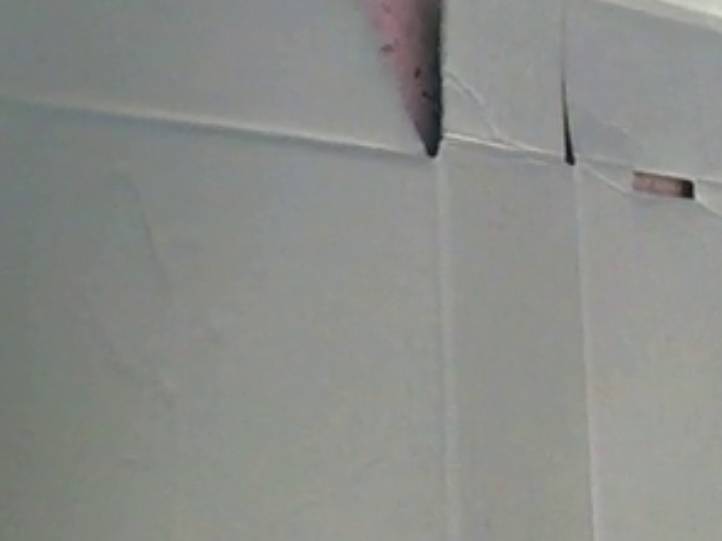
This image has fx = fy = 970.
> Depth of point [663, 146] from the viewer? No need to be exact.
9 in
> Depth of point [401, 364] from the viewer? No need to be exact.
7 in
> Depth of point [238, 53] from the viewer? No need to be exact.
7 in
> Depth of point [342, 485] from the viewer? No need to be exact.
7 in
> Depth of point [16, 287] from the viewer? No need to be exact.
6 in
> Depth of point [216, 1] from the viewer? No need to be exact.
7 in
